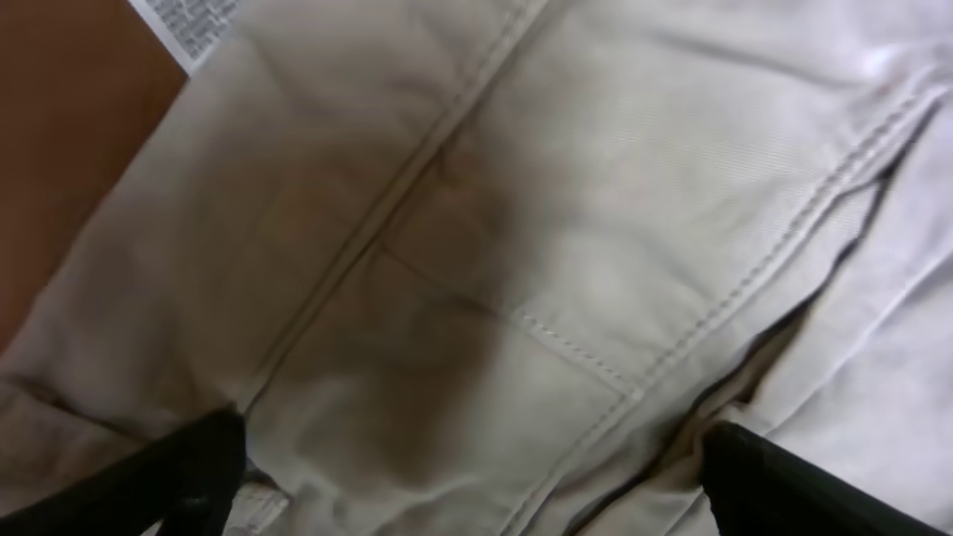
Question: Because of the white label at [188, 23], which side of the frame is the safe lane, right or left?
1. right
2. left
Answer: 1. right

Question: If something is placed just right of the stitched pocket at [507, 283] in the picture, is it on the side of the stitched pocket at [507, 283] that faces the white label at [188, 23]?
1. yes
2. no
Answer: 2. no

